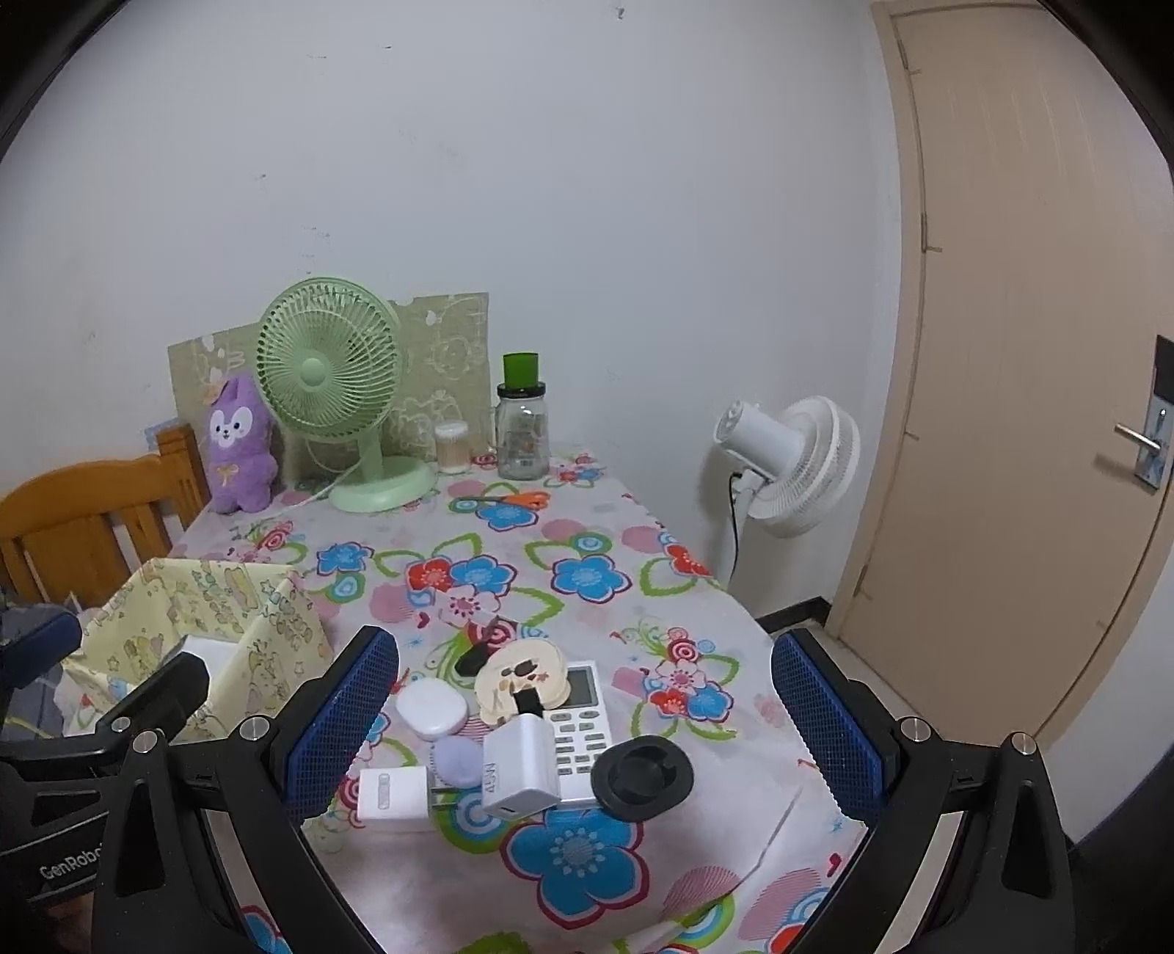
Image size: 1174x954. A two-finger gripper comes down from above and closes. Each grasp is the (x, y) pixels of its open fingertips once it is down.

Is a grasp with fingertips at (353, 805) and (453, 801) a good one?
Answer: Yes

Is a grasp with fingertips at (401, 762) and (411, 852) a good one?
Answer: Yes

